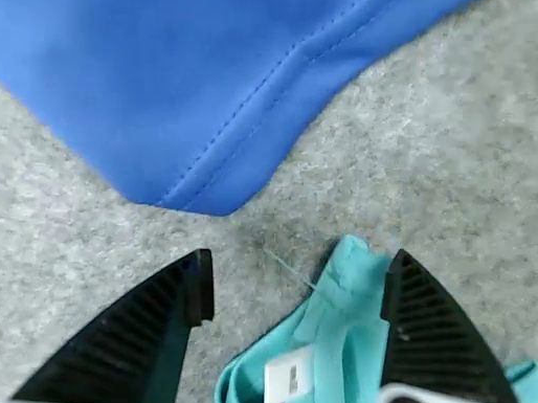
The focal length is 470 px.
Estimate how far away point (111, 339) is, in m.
0.09
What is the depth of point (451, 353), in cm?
8.9
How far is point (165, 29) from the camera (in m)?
0.10
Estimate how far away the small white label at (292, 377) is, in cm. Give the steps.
Real size ≈ 1.5 cm
Opposite edges: (264, 377), (311, 377)
Apparent size = 311 - 264 = 47 px
Distance = focal length * real size / apparent size = 470 * 1.5 / 47 = 15.0 cm
